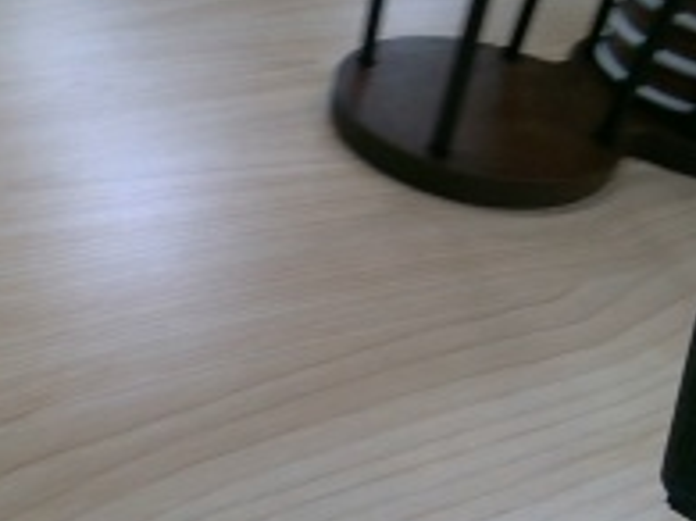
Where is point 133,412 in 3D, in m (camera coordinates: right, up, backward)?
(-0.051, -0.036, -0.177)

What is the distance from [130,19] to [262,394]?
0.23m

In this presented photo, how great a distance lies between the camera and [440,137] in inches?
10.54

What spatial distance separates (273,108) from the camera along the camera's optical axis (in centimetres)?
30.3

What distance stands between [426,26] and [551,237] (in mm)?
163

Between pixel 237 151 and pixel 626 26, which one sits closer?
pixel 237 151

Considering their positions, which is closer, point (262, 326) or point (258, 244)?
point (262, 326)

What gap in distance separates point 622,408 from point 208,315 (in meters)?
0.11

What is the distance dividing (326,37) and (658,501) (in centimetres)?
24.6

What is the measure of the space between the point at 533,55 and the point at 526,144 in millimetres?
108

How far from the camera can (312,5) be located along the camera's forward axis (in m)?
0.39

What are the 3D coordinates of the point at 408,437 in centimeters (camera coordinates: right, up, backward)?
(1.4, -4.2, -18.8)

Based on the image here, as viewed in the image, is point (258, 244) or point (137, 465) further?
point (258, 244)

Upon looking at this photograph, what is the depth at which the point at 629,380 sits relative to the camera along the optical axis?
220mm

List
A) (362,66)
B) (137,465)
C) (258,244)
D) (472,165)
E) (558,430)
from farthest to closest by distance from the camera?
(362,66)
(472,165)
(258,244)
(558,430)
(137,465)

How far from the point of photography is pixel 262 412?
0.18 metres

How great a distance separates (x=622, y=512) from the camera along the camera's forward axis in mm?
184

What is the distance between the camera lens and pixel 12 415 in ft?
0.55

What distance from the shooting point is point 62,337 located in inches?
7.50

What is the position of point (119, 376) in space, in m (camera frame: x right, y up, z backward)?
(-0.056, -0.028, -0.184)

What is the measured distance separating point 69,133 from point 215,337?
11.1cm

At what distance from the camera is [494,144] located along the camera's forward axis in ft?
0.93

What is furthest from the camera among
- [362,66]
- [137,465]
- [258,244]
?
[362,66]
